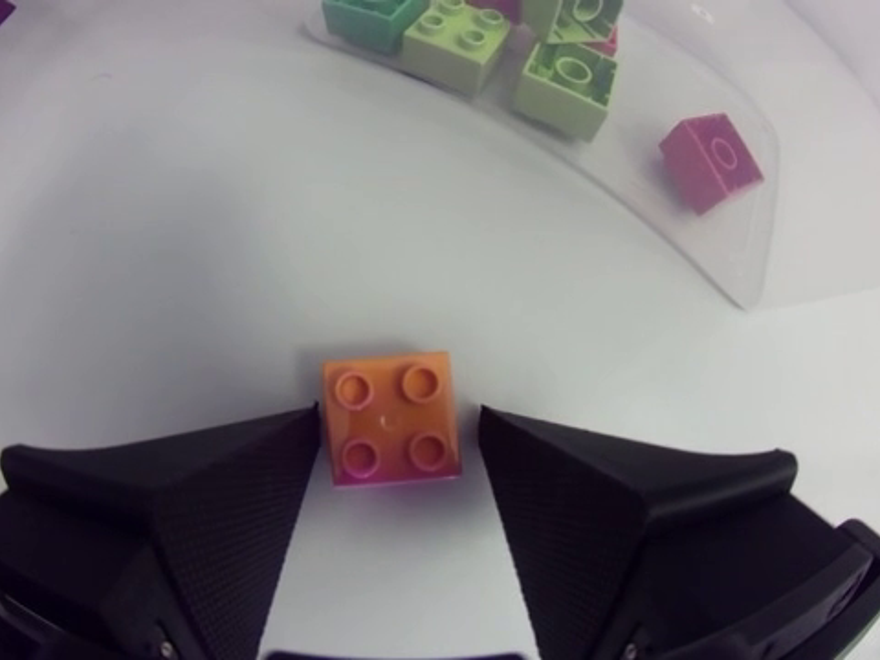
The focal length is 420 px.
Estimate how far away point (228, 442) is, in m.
0.07
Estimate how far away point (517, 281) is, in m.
0.13
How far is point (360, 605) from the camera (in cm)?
10.1
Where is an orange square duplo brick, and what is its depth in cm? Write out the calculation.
Location: (391, 422)
Edge pixels: (323, 426), (456, 413)
Size in pixels = sqrt((456 - 323)^2 + (426 - 413)^2) = 134 px
Physical size ≈ 3.2 cm
Distance from the camera = focal length * physical size / size in pixels = 420 * 3.2 / 134 = 10.0 cm
